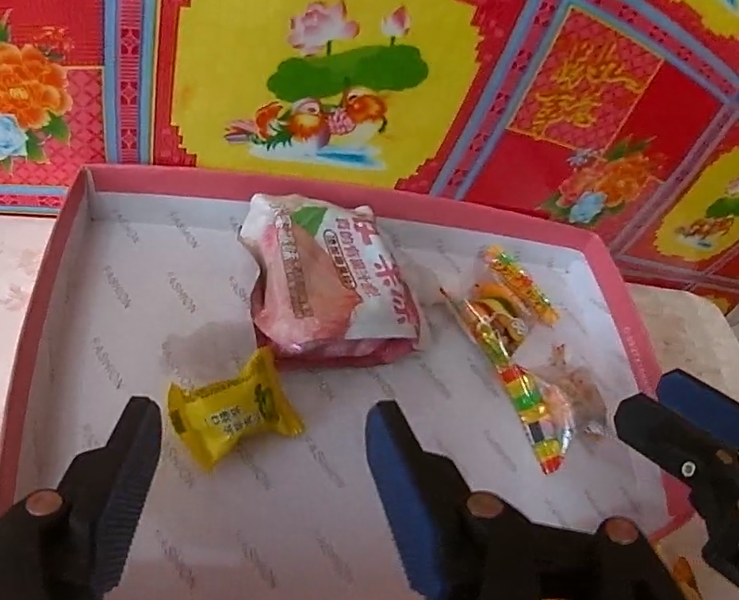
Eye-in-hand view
Operator: distance from camera to the spot at pixel <487, 120>?
Robot: Approximately 19.5 centimetres.
Operator: The spot at pixel <173, 393> to the spot at pixel <83, 329>, how far?
Robot: roughly 5.1 centimetres
Operator: what's the real distance the spot at pixel <216, 5> to the spot at pixel <185, 510>
Robot: About 16.8 centimetres, straight-line.
Operator: As seen in the photo, which lies farther from the camera: the spot at pixel <216, 5> or the spot at pixel <294, 472>?
Robot: My answer is the spot at pixel <294, 472>.
